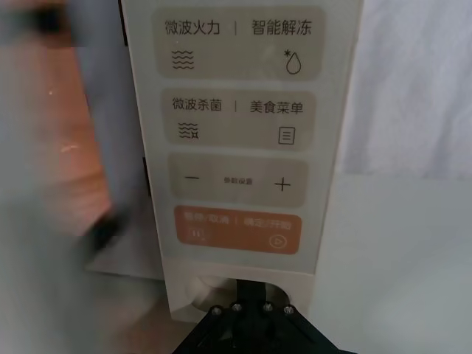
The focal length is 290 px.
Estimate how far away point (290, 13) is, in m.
0.091
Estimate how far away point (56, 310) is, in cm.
19.6
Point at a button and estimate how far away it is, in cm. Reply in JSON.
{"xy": [251, 181], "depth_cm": 12.2}
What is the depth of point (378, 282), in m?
0.222
